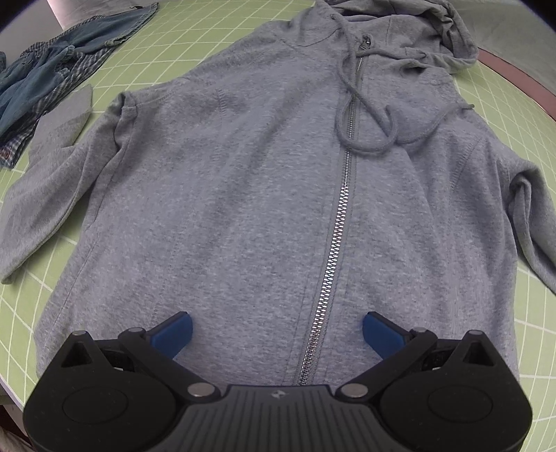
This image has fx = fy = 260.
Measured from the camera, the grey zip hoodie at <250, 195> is 6.5 in away.
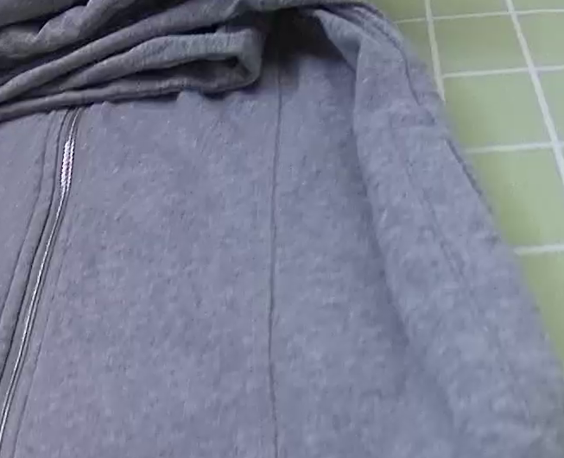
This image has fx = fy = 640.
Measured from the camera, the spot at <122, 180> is 10.1 in away.
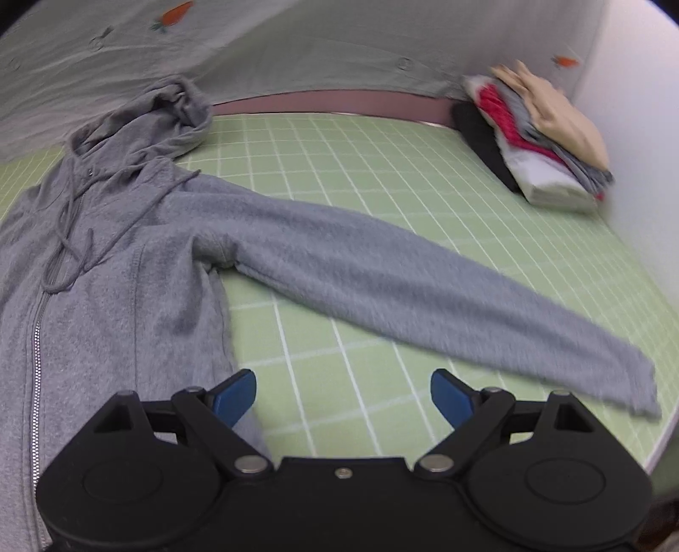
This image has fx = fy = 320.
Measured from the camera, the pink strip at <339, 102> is 20.6 in away.
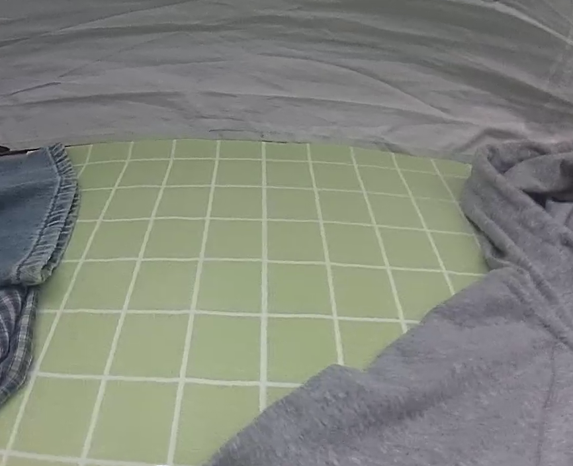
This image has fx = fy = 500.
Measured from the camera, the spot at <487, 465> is 7.4 in away.
